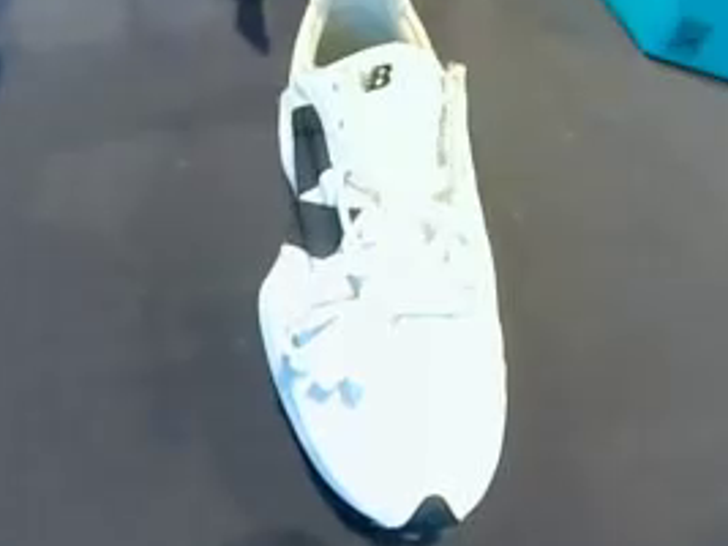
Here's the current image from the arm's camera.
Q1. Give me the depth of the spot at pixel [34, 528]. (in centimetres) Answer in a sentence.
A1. The distance from the camera to the spot at pixel [34, 528] is 22.5 cm.

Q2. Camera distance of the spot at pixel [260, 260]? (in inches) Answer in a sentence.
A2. Looking through the camera, the spot at pixel [260, 260] is about 12.4 in away.

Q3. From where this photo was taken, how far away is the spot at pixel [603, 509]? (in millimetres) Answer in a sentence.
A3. The distance between the lens and the spot at pixel [603, 509] is 270 mm.

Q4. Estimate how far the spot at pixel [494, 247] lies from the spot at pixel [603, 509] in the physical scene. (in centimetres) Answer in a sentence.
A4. Going straight from the spot at pixel [603, 509] to the spot at pixel [494, 247] covers 15.9 cm.

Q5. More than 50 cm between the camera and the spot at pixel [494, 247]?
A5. no

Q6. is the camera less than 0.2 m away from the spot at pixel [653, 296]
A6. no

